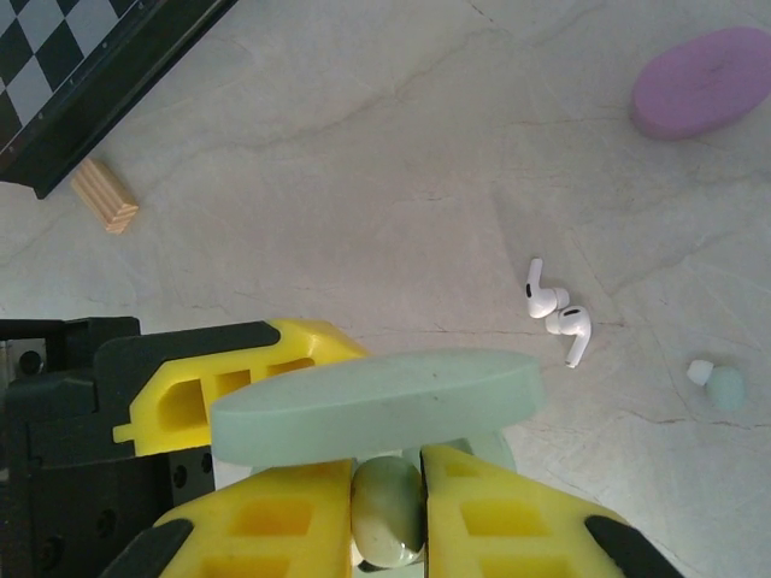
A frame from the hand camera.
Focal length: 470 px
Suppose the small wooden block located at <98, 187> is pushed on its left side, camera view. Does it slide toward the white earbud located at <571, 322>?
yes
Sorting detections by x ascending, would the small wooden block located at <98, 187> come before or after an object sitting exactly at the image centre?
before
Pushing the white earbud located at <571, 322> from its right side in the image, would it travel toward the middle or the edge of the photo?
the middle
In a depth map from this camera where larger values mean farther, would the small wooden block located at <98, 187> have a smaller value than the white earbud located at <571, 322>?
no
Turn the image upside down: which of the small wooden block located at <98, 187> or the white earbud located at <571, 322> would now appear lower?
the small wooden block
